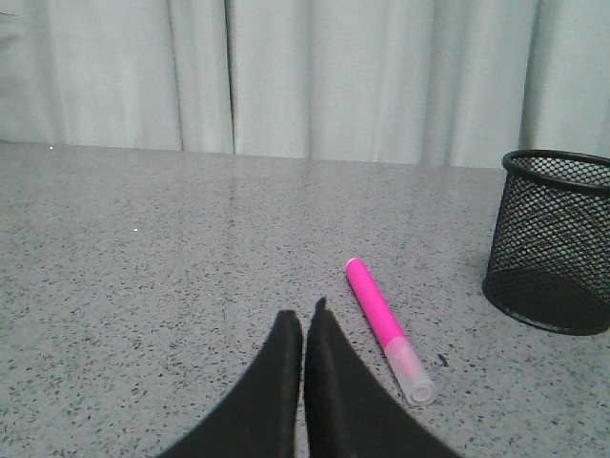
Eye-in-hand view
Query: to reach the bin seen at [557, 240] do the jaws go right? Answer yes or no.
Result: yes
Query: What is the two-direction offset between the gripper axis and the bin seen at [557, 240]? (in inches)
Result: right by 6.0 inches; down by 1.8 inches
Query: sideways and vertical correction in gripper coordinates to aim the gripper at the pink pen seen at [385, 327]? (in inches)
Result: right by 1.9 inches; down by 3.3 inches
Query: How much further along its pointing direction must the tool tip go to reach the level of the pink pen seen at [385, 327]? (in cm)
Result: about 13.0 centimeters
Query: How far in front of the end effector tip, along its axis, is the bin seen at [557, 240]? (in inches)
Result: about 6.3 inches
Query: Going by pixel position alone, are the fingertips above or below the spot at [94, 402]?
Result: above
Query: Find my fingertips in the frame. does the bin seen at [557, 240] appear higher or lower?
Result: higher
